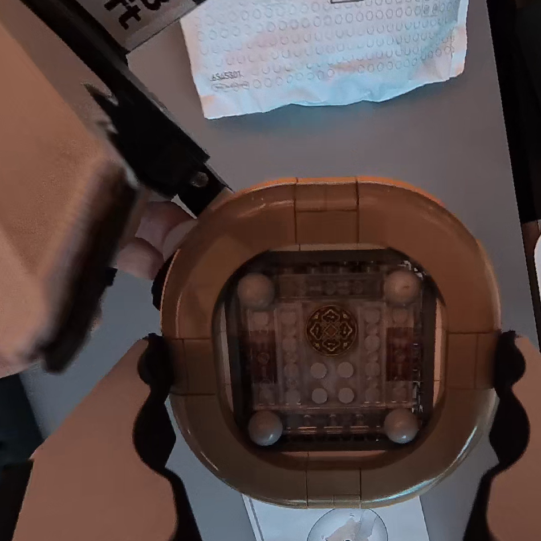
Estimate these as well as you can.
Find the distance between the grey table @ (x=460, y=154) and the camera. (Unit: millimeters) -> 467
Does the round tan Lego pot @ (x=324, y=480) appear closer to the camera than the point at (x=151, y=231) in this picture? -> yes
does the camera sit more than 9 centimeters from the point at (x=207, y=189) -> yes
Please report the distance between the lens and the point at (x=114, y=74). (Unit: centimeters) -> 14.8
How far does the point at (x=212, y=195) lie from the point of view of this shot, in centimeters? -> 18.5
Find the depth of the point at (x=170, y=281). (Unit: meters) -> 0.131
